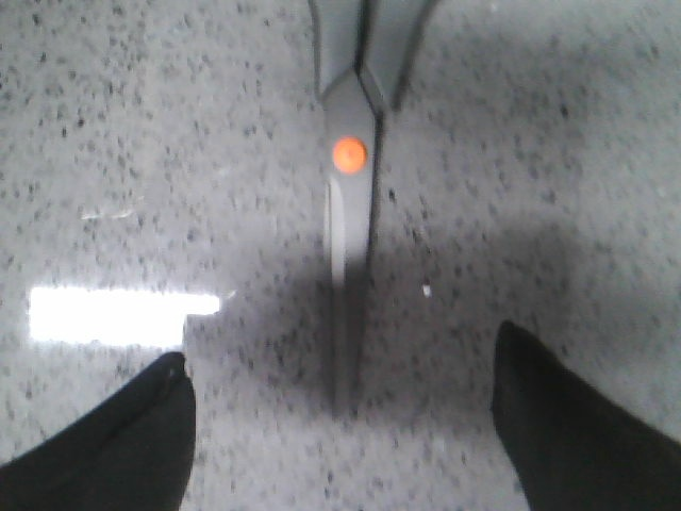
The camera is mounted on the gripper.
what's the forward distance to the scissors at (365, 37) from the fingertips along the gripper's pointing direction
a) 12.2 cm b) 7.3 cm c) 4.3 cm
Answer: b) 7.3 cm
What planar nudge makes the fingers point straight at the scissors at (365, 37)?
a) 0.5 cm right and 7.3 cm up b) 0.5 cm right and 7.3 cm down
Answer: a) 0.5 cm right and 7.3 cm up
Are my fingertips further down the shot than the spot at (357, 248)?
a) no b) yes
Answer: b) yes
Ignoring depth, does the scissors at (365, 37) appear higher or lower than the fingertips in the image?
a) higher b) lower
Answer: a) higher
